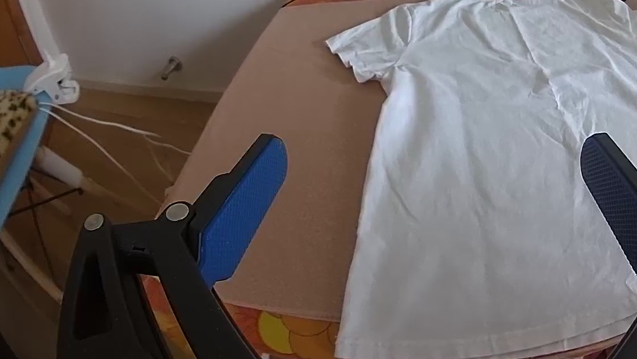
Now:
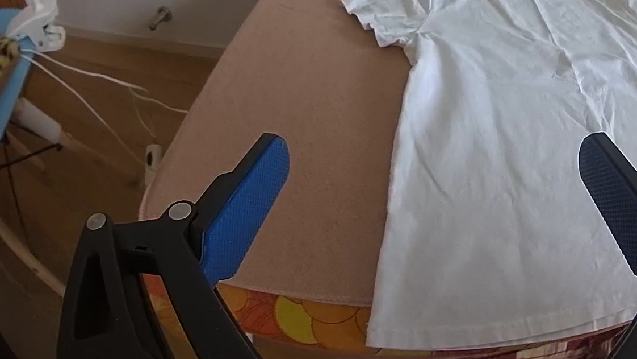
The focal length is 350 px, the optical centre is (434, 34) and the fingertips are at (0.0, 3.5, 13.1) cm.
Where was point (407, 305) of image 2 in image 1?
[373, 321]
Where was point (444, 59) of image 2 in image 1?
[419, 88]
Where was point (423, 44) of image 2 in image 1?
[398, 76]
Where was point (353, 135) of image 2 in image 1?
[331, 166]
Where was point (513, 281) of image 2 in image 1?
[477, 298]
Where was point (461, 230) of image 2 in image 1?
[427, 249]
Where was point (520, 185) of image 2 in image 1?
[488, 204]
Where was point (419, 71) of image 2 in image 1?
[392, 103]
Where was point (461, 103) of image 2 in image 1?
[432, 129]
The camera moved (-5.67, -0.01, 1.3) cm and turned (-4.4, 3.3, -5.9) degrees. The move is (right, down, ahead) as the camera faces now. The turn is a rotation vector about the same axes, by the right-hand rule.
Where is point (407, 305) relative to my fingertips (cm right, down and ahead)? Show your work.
Match in image 1: (373, 321)
Lens distortion: too large to triangulate
Depth by eye ≈ 18.4 cm
Right of the camera ≈ -1.8 cm
Down from the camera ≈ 18.3 cm
Offset = (right, down, depth) − fingertips = (-1.8, 18.3, 18.4) − (0.0, 3.5, 13.1) = (-1.8, 14.8, 5.3) cm
Is that point where the fingertips would close? no
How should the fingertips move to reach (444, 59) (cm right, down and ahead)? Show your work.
Match in image 1: (419, 88)
Lens distortion: small
Corrected for the turn = (419, 88) rotated by (4.4, -3.3, 5.9) degrees = (395, 58)
Parallax in x = 395 − 444 = -49 px
Pixels from centre = 395 − 434 = -39 px
Depth = (focal length × move right − pixels from centre × move ahead) / parallax = (350 × (-5.67) − (-39) × 1.3) / (-49) = (-1984.5 − (-50.7)) / (-49) = -1933.8 / (-49) = 39.5 cm
Right of the camera = (x − centre x) × depth / focal length = (444 − 434) × 39.5 / 350 = 1.1 cm
Down from the camera = (y − centre y) × depth / focal length = (59 − 34) × 39.5 / 350 = 2.8 cm
Offset = (right, down, depth) − fingertips = (1.1, 2.8, 39.5) − (0.0, 3.5, 13.1) = (1.1, -0.7, 26.4) cm
Is that point where the fingertips would close? no
